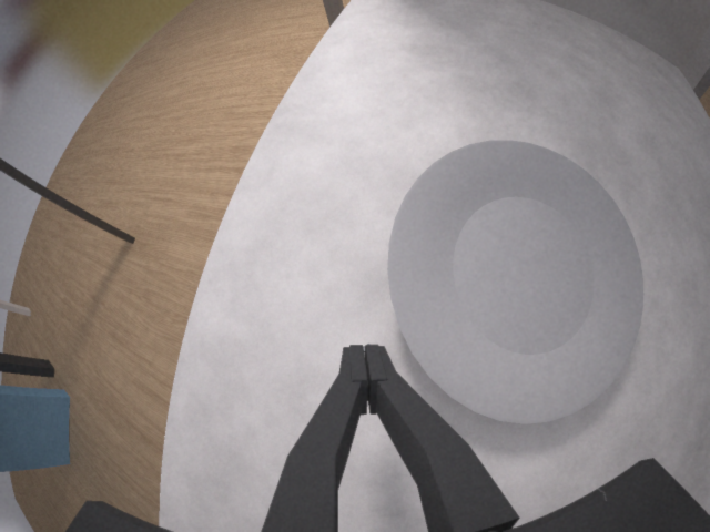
### Work out how far the spot at pixel 140,276 is from the camera's viewpoint.
1.218 m

### Determine whether the spot at pixel 107,194 is located at a distance greater than 0.6 m from the camera. Yes or no?
yes

### Figure out whether the spot at pixel 211,140 or the spot at pixel 229,408 is nearer the camera.
the spot at pixel 229,408

### With the plate at 515,280 as zero, what's the depth of the spot at pixel 107,384?
0.891 m

